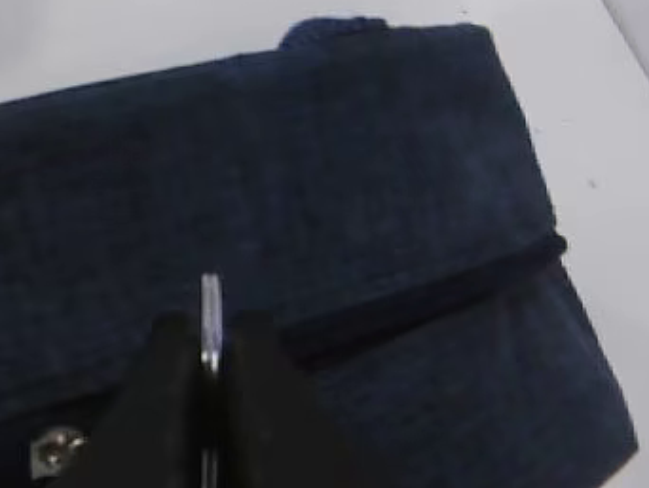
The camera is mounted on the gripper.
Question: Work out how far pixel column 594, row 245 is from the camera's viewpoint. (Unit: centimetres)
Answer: It's about 39.9 centimetres away.

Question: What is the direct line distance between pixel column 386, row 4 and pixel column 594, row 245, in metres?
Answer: The distance is about 0.131 metres.

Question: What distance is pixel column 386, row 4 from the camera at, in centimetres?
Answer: Its depth is about 38.9 centimetres.

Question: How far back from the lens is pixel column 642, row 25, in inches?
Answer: Around 16.0 inches.

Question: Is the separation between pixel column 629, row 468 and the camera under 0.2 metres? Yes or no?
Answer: no

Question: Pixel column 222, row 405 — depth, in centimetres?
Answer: 10.6 centimetres or so.

